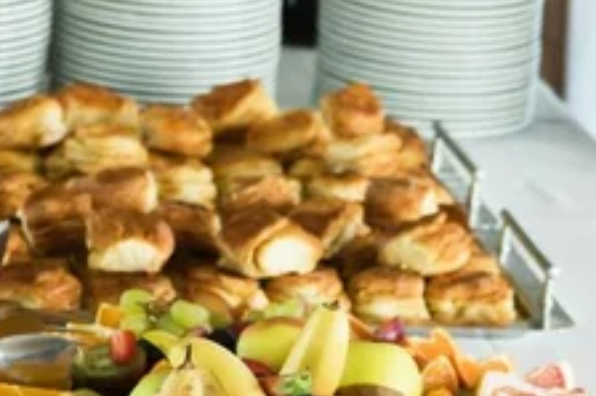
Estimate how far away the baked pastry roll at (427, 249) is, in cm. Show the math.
Endpoints: (381, 264), (468, 230)
True span ≈ 7.0 cm
Apparent span = √((468 − 381)² + (264 − 230)²) = 93 px
Focal length ≈ 3510 px
Distance = focal length × true span ÷ apparent span = 3510 × 7.0 ÷ 93 = 264.2 cm
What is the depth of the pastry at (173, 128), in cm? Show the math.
Endpoints: (141, 132), (213, 132)
True span ≈ 5.7 cm
Apparent span = 213 − 141 = 72 px
Distance = focal length × true span ÷ apparent span = 3510 × 5.7 ÷ 72 = 277.9 cm
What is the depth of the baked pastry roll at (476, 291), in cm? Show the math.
Endpoints: (425, 295), (514, 295)
True span ≈ 6.5 cm
Apparent span = 514 − 425 = 89 px
Distance = focal length × true span ÷ apparent span = 3510 × 6.5 ÷ 89 = 256.3 cm
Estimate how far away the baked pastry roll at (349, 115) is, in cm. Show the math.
Endpoints: (320, 112), (385, 112)
True span ≈ 5.4 cm
Apparent span = 385 − 320 = 65 px
Distance = focal length × true span ÷ apparent span = 3510 × 5.4 ÷ 65 = 291.6 cm
